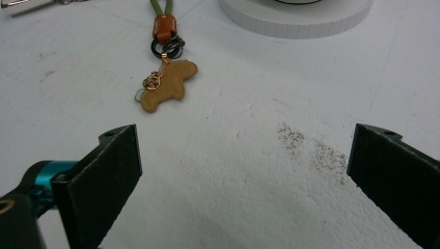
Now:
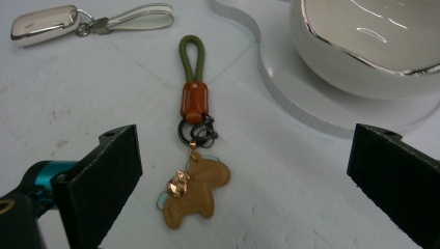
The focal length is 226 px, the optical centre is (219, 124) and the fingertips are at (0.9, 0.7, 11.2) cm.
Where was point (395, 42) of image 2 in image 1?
out of view
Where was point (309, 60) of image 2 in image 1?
out of view
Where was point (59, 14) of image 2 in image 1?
out of view
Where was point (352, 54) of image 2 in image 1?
out of view
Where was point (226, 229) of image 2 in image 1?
[197, 107]
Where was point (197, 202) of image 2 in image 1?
[170, 90]
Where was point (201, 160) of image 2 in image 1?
[172, 62]
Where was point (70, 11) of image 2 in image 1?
out of view
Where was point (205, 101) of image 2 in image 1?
[173, 25]
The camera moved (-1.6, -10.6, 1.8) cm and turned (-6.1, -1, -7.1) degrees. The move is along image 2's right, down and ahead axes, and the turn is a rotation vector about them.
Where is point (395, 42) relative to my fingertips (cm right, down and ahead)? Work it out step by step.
Match in image 1: out of view, so can't triangulate
Depth ≈ 18.4 cm
Right of the camera ≈ 14.5 cm
Down from the camera ≈ -6.8 cm
Offset = (right, down, depth) - fingertips = (14.5, -6.8, 18.4) - (0.9, 0.7, 11.2) = (13.6, -7.5, 7.2) cm
If I closed now, would that point be between the fingertips? no
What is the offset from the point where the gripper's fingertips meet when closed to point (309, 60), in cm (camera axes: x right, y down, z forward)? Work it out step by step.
Match in image 1: out of view, so can't triangulate
Depth ≈ 16.8 cm
Right of the camera = (x - centre x) · depth / focal length = (309 - 219) · 16.8 / 226 = 6.7 cm
Down from the camera = (y - centre y) · depth / focal length = (60 - 124) · 16.8 / 226 = -4.8 cm
Offset = (right, down, depth) - fingertips = (6.7, -4.8, 16.8) - (0.9, 0.7, 11.2) = (5.8, -5.5, 5.6) cm
If I closed now, would that point be between the fingertips? no
